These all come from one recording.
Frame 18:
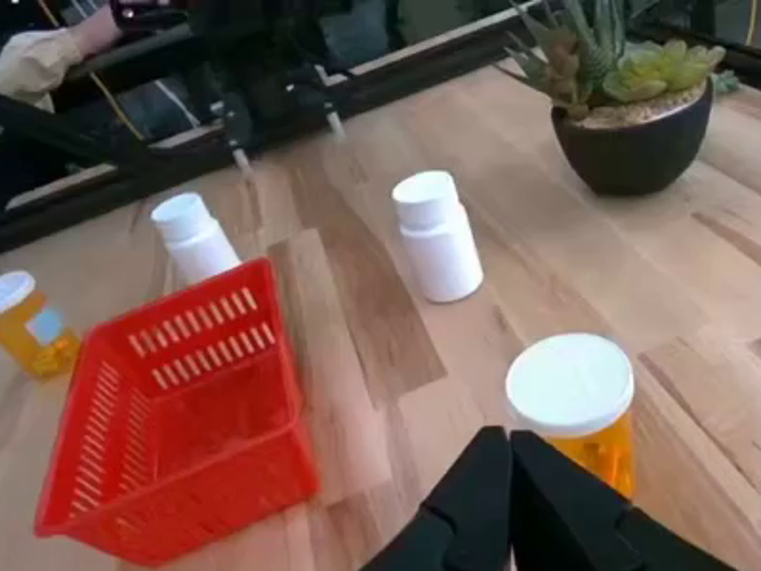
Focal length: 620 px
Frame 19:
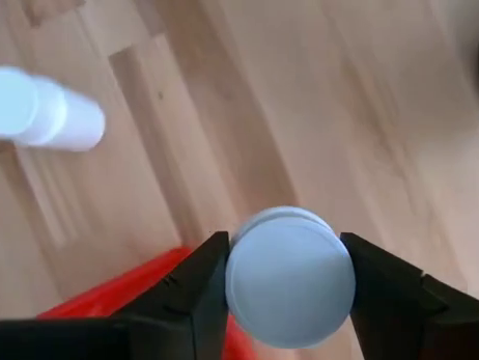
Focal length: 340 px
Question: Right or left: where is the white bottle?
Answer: left

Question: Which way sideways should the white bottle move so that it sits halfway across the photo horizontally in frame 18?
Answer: right

